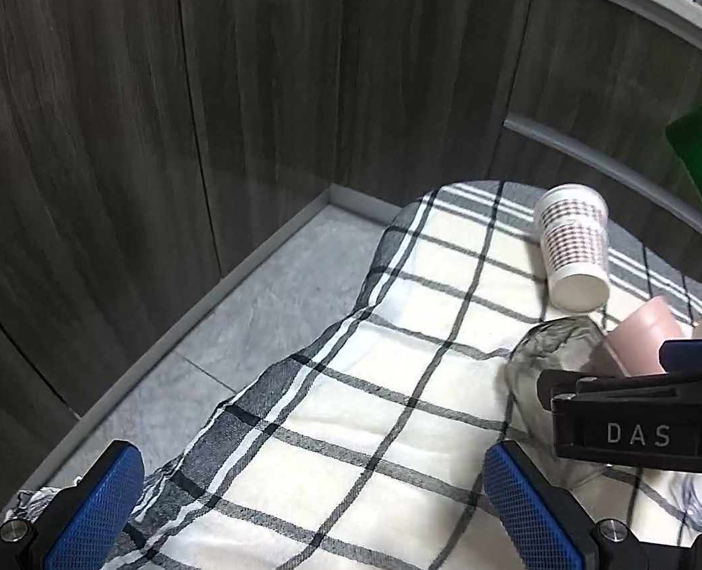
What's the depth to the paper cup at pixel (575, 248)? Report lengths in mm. 291 millimeters
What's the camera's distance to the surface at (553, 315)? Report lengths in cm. 30.7 centimeters
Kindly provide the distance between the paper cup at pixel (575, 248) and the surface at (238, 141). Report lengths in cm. 59.6 centimeters
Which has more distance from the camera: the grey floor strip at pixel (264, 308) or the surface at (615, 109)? the grey floor strip at pixel (264, 308)
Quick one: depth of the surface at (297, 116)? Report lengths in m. 0.824 meters
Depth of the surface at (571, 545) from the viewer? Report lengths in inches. 2.4 inches
